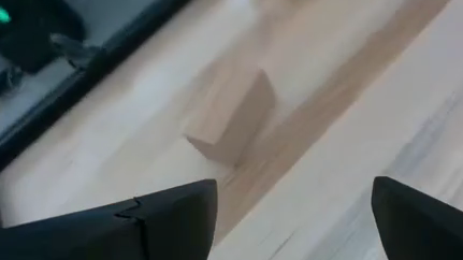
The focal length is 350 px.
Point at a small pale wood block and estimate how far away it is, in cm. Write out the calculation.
Position in the image: (234, 107)
Opposite edges: (204, 154), (259, 69)
Size in the image = √((259 - 204)² + (154 - 69)²) = 101 px
Actual size ≈ 6.8 cm
Depth = focal length × actual size / size in the image = 350 × 6.8 / 101 = 23.6 cm
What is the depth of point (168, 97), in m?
0.30
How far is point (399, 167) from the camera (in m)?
0.19
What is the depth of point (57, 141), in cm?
32.5
